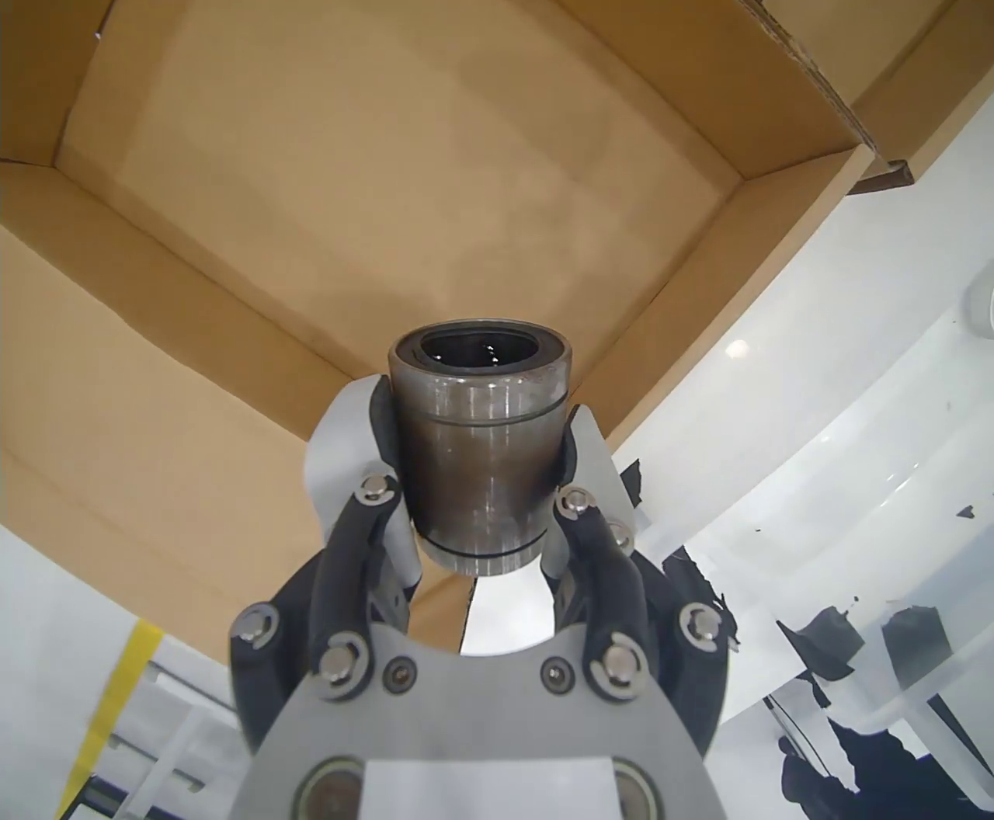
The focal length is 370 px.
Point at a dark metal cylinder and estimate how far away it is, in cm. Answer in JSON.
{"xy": [481, 391], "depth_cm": 8.7}
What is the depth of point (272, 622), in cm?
6.8
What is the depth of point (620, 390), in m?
0.17
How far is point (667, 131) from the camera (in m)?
0.16
